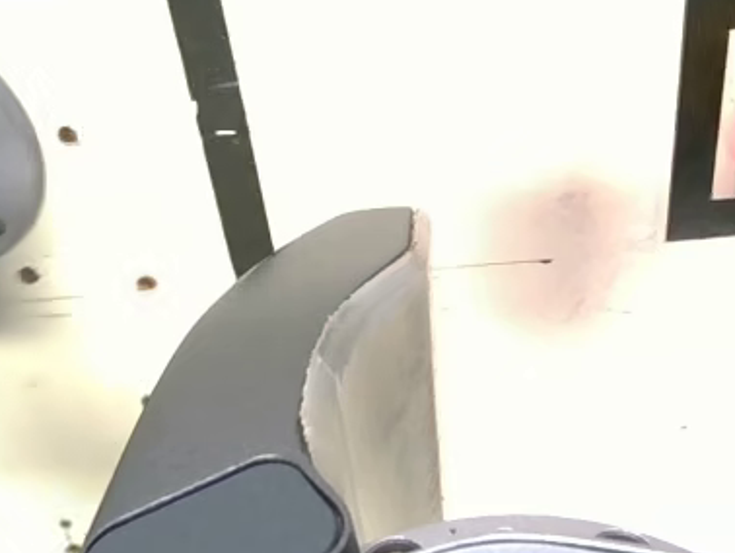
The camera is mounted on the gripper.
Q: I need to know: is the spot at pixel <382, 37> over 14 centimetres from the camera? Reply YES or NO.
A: YES
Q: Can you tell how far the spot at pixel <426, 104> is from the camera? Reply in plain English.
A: Its depth is about 29.8 centimetres.
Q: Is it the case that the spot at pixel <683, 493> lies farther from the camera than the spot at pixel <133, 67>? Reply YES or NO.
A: YES
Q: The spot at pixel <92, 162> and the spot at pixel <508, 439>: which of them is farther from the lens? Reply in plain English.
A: It would be the spot at pixel <508, 439>.
